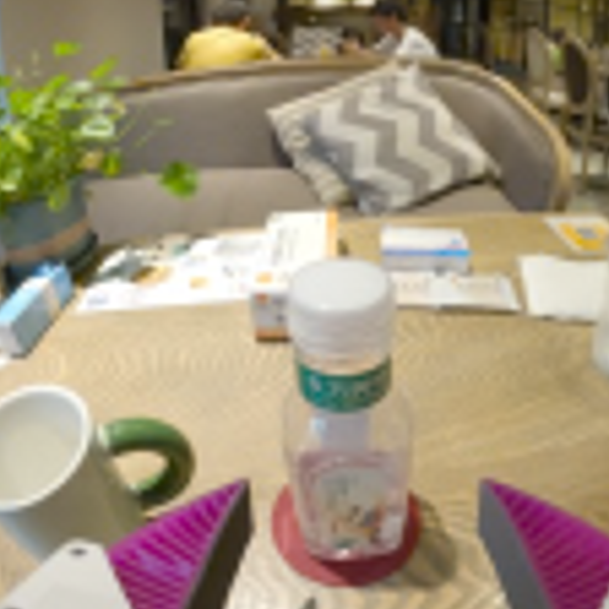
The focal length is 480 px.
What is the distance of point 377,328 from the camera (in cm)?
16.6

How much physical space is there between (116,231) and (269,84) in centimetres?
64.3

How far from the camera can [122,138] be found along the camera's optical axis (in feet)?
4.599

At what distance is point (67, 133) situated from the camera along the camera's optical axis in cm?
47.6

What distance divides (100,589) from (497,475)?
0.261 meters

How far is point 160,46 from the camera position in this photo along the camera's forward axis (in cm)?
303.5

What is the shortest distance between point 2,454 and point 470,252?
0.458 metres

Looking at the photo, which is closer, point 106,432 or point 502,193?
point 106,432

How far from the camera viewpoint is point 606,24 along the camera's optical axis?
4594 millimetres

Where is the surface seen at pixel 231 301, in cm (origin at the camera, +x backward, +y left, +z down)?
(-47.2, 7.4, -0.3)

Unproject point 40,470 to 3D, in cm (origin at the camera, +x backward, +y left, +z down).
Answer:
(-24.1, 16.3, 9.8)

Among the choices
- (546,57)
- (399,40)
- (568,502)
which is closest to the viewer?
(568,502)

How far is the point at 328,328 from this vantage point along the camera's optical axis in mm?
163

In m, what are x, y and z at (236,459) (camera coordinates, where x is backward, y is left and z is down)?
(-0.310, 0.048, 0.104)

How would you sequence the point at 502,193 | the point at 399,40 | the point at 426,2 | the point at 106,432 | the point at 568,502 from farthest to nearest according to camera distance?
the point at 426,2 → the point at 399,40 → the point at 502,193 → the point at 568,502 → the point at 106,432

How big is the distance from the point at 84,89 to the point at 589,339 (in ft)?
1.877

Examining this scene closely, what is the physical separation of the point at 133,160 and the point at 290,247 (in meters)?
1.201

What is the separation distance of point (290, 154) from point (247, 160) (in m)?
0.173

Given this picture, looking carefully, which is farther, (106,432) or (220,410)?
(220,410)

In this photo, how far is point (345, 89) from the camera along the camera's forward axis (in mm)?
1285

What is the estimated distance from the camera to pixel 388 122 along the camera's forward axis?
116.1 cm

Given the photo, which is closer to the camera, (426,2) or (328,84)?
(328,84)

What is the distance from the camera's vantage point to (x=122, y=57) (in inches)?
97.37
